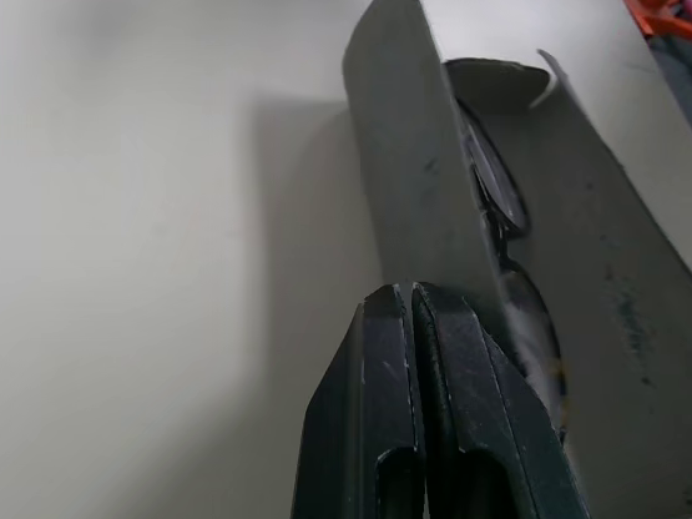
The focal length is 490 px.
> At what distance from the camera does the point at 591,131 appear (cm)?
15.9cm.
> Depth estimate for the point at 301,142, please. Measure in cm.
15.3cm.
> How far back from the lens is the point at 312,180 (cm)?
14.7cm.
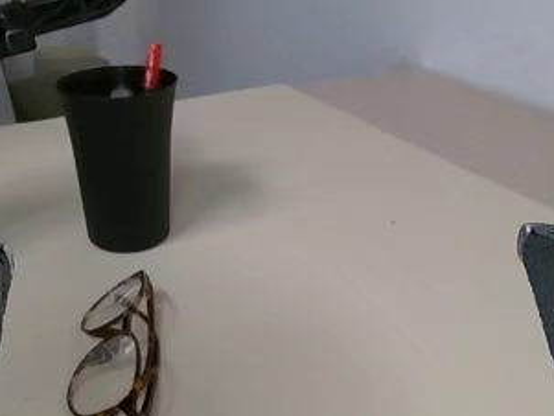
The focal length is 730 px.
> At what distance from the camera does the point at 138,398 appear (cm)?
36.0cm.
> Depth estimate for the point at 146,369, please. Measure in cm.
37.7cm.
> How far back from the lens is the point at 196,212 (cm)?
55.9cm.
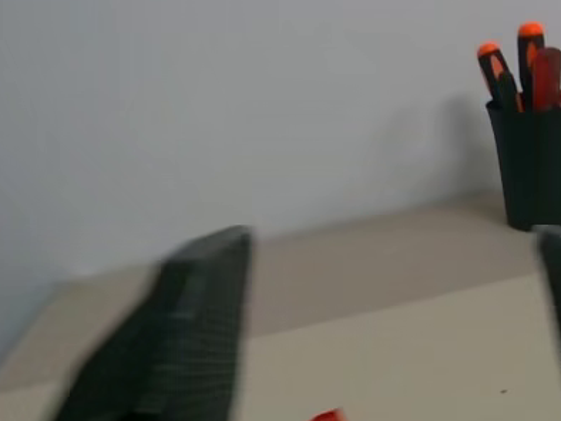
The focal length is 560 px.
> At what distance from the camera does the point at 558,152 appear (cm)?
46.7cm.
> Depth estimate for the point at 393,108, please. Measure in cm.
58.0cm.
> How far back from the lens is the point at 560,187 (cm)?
48.0cm.
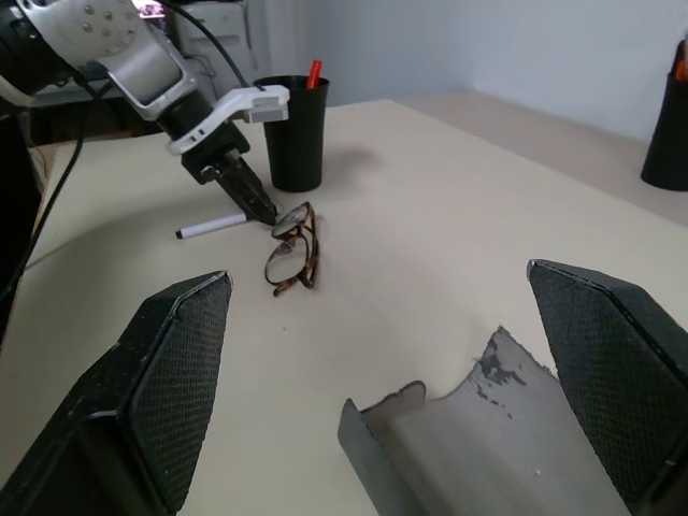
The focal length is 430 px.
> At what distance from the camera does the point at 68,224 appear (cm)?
44.6cm.
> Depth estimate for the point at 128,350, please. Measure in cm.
6.4cm.
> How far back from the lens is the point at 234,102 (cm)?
38.1cm.
